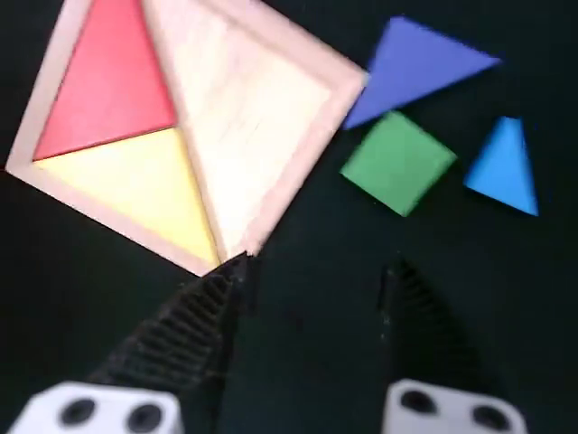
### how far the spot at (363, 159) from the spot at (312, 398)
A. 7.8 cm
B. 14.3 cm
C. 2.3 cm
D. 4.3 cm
B

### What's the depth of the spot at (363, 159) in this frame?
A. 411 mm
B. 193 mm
B

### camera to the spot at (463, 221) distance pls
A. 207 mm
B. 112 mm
A

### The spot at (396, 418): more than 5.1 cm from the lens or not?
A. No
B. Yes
B

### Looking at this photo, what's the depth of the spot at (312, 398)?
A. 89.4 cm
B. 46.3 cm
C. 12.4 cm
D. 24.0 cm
D

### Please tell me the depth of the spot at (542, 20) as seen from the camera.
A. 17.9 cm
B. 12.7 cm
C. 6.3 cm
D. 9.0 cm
A

